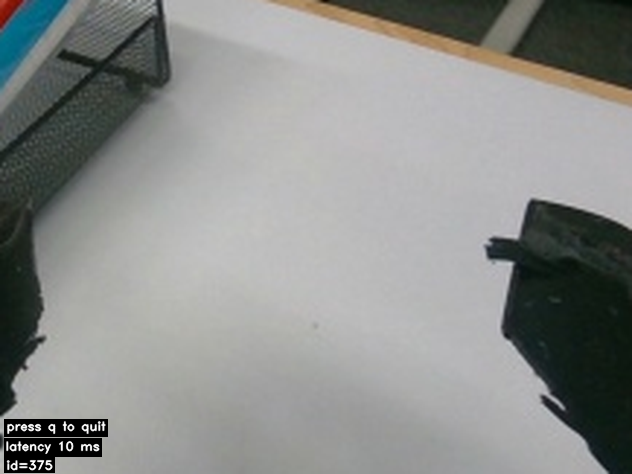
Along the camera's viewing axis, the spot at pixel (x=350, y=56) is 16.0 inches out.
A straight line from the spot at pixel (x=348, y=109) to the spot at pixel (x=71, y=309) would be 7.7 inches long.
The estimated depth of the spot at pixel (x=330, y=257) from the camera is 12.0 inches.
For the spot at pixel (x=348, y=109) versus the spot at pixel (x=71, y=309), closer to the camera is the spot at pixel (x=71, y=309).
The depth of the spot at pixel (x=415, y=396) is 10.3 inches.
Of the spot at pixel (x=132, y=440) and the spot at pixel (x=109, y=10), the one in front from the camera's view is the spot at pixel (x=132, y=440).
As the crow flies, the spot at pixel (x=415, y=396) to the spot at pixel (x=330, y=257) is 2.9 inches.
